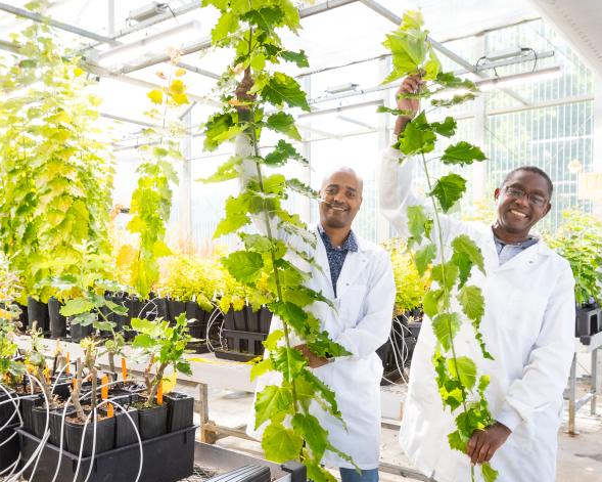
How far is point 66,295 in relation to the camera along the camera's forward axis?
5.62 ft

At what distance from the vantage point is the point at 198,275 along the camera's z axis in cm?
302

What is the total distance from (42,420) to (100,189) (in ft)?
2.11

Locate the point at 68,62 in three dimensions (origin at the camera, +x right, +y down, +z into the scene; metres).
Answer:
(-0.64, -0.49, 1.67)

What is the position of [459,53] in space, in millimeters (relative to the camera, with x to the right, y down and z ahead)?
(1744, -2048, 6281)

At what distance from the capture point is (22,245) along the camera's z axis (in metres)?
1.71

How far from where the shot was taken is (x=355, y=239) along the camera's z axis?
6.80 feet

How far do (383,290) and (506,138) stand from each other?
4606 millimetres

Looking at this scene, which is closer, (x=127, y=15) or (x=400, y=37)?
(x=400, y=37)

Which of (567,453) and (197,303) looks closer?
(197,303)

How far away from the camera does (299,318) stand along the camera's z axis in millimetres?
1097

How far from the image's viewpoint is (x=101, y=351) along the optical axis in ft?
5.64

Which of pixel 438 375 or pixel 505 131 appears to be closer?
pixel 438 375

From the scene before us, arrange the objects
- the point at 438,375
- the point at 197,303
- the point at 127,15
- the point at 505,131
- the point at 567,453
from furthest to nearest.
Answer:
the point at 505,131 → the point at 127,15 → the point at 567,453 → the point at 197,303 → the point at 438,375

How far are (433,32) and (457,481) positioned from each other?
4.79 metres

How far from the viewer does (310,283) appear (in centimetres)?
191

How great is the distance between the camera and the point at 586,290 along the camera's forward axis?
397 centimetres

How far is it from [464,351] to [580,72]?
15.5ft

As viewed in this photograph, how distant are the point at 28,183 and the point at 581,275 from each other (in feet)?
12.0

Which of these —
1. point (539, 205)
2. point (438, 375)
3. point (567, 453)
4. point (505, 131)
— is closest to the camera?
point (438, 375)

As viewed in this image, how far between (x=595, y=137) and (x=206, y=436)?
4449mm

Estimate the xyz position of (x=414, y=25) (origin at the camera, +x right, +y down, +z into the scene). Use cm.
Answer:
(21, -39, 104)

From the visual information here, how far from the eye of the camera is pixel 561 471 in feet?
11.0
